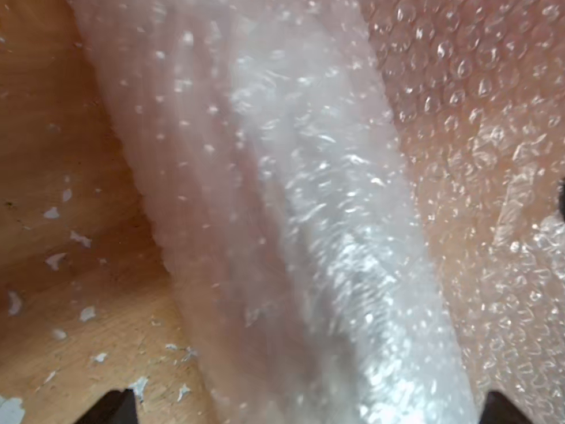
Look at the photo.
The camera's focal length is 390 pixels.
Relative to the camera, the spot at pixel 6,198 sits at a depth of 0.15 m.
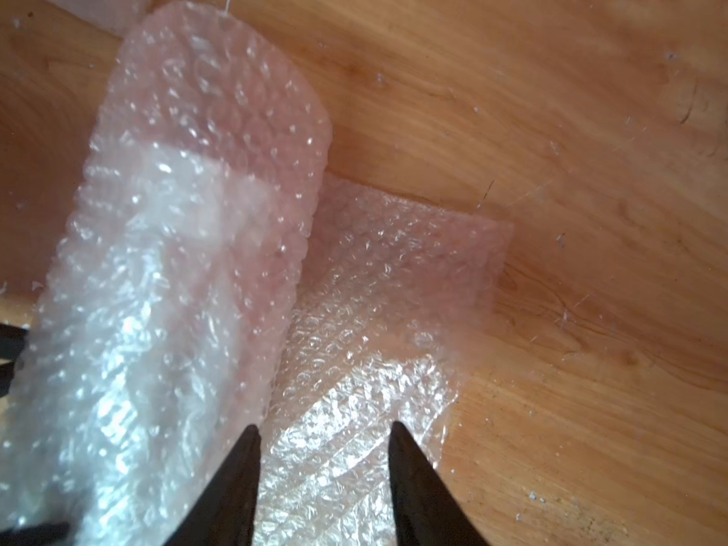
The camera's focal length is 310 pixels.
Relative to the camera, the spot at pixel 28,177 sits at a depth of 0.14 m.
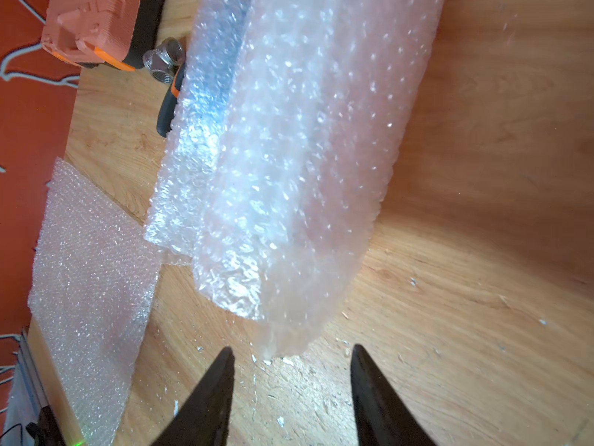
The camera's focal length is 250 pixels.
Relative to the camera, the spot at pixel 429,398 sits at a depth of 0.15 m.
